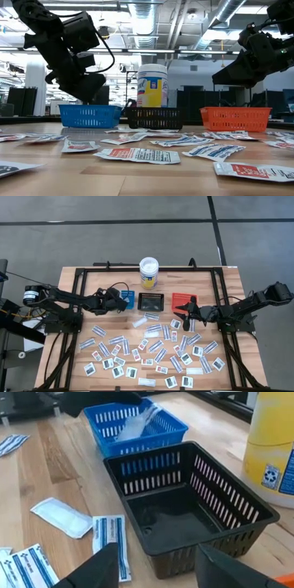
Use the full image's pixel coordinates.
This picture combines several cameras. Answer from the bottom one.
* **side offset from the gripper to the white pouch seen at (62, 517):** 91 millimetres to the left
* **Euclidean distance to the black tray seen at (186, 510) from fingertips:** 207 millimetres
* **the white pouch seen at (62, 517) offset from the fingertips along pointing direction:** 194 millimetres
